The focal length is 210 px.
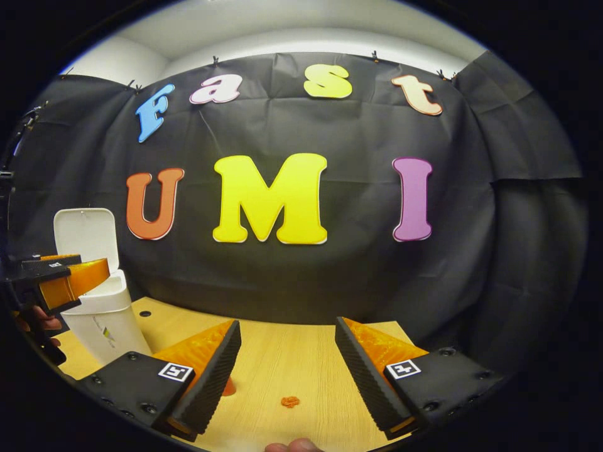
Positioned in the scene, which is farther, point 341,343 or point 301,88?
point 301,88

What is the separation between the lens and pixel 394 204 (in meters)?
0.582

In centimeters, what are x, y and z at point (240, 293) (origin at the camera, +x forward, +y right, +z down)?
(61.6, -20.3, 25.7)

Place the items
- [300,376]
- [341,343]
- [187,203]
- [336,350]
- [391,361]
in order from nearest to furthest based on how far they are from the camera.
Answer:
[391,361], [341,343], [300,376], [336,350], [187,203]

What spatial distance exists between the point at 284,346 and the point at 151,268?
0.580m

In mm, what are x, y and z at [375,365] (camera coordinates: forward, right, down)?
(73, 39, 78)

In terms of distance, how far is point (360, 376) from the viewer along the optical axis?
0.076 meters

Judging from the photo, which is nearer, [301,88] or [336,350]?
[336,350]

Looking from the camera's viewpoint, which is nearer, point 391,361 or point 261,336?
point 391,361

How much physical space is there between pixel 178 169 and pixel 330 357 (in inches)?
33.55

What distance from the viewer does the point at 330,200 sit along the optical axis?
0.589 meters

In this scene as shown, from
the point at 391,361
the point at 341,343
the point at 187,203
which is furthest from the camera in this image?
the point at 187,203

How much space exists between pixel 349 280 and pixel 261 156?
532 millimetres

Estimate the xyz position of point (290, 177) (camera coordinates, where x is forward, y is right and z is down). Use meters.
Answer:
(0.589, -0.032, -0.164)

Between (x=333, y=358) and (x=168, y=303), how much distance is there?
2.221 feet

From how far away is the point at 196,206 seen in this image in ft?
1.940

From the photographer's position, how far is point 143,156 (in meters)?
0.575

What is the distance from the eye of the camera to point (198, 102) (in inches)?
23.58

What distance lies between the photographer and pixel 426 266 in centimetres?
60.2

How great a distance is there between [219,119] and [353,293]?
2.803ft

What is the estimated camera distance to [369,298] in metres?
0.628

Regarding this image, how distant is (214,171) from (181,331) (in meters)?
0.624

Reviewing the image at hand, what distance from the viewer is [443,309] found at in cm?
61.4
